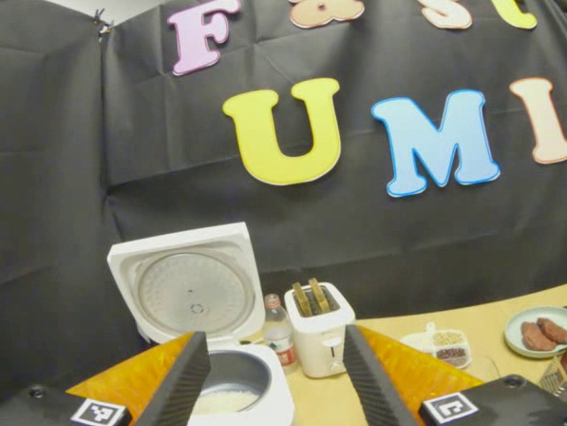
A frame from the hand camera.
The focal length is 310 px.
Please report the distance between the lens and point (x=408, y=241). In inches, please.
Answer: About 34.0 in.
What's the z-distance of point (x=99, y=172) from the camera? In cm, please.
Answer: Estimated at 102.6 cm.
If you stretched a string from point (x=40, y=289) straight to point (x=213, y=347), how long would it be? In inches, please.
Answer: Roughly 25.1 in in a straight line.
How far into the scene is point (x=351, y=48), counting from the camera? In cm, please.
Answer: 80.4 cm.
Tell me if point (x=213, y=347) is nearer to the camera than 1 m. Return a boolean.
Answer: true
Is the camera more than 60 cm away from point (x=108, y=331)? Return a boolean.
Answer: true
